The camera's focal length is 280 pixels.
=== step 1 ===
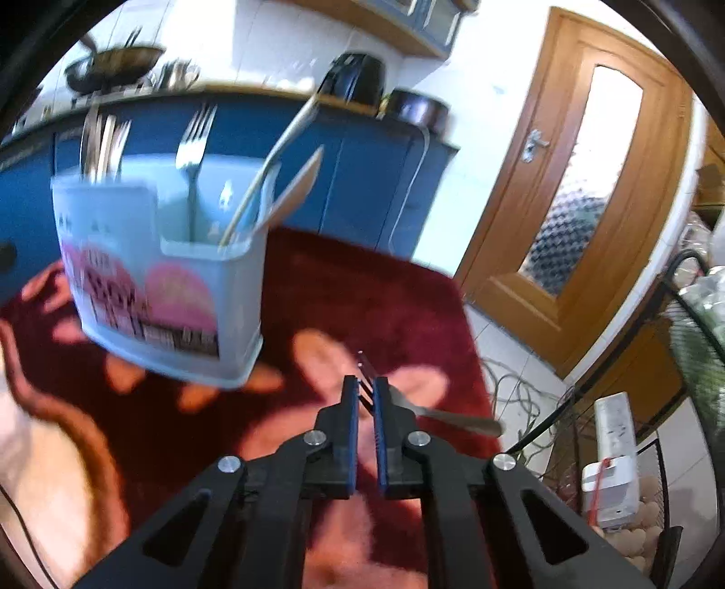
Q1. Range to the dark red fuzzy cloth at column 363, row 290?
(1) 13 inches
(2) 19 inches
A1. 1

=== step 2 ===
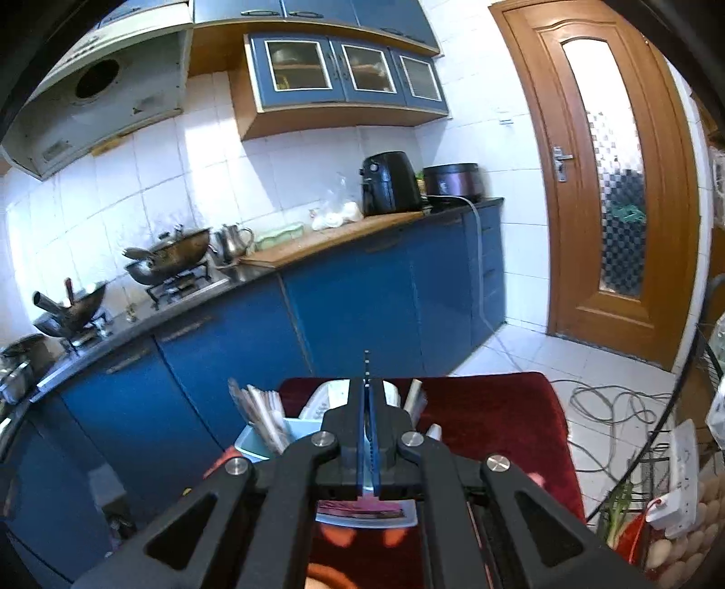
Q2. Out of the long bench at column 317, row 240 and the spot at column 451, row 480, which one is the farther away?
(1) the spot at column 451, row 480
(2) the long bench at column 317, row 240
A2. 2

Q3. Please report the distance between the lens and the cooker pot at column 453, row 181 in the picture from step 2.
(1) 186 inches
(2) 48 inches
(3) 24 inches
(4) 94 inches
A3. 2

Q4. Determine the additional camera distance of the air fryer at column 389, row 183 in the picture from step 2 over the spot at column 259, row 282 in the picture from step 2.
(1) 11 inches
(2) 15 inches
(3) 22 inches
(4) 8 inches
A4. 2

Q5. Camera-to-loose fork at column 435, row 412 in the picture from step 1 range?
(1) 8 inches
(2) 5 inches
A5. 1

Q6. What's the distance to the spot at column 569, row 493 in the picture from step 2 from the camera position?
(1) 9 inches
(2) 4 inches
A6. 1

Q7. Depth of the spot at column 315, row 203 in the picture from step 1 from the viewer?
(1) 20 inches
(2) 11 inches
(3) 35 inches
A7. 3

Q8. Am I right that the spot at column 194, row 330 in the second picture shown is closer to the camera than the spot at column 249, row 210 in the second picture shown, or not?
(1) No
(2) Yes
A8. 2

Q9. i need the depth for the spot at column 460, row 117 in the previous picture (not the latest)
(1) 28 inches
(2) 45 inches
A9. 2

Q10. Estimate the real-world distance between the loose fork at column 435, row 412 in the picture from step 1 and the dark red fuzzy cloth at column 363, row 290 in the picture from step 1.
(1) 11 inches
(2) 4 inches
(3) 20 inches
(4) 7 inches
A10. 4

